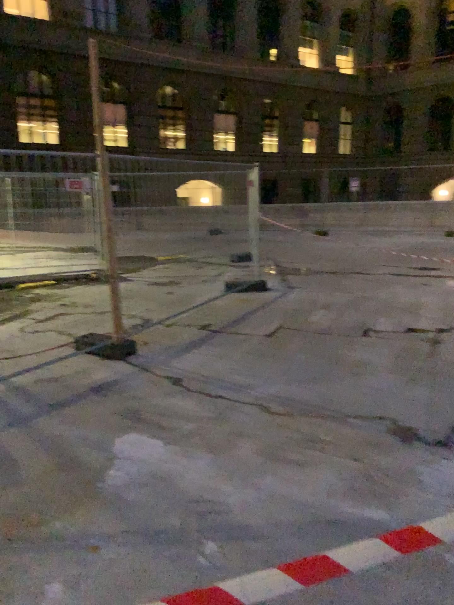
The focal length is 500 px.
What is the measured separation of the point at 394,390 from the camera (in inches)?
157

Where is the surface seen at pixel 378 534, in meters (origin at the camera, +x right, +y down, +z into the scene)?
(0.71, 1.11, 2.34)

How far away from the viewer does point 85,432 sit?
11.3ft

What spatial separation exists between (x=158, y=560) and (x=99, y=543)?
1.03 feet

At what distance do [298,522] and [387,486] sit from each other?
0.59 meters

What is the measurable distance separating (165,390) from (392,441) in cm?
183

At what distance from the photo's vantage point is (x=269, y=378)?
14.2 ft

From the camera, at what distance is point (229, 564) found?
2184mm

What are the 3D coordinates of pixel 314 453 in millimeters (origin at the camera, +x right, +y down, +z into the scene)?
(544, 971, 3086)

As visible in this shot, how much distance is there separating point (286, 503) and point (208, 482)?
18.3 inches

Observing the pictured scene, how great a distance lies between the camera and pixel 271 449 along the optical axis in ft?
10.4

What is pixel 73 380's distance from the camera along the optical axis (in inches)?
171

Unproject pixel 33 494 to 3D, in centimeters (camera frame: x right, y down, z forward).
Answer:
(-106, 109, 275)

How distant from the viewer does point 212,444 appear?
324cm

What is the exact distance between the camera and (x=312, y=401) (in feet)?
12.6

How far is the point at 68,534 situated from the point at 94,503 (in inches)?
9.7

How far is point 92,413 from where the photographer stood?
372 centimetres
